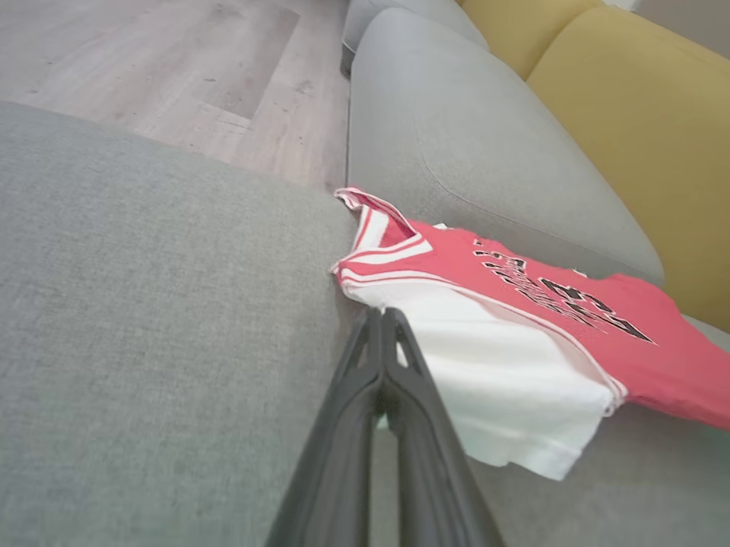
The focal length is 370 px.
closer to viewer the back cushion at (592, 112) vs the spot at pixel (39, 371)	the spot at pixel (39, 371)
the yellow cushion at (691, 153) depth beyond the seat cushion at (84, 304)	0.56 meters
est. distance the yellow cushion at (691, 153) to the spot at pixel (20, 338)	1.04 meters
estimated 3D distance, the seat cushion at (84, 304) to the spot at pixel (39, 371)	0.04 meters
